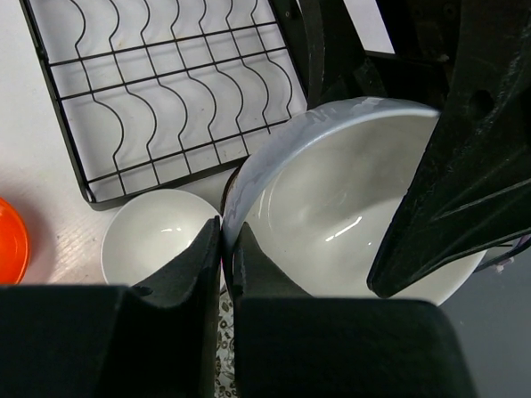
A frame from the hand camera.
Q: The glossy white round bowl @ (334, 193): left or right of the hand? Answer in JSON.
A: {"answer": "right"}
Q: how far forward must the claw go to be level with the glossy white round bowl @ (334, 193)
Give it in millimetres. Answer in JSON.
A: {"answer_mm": 27}
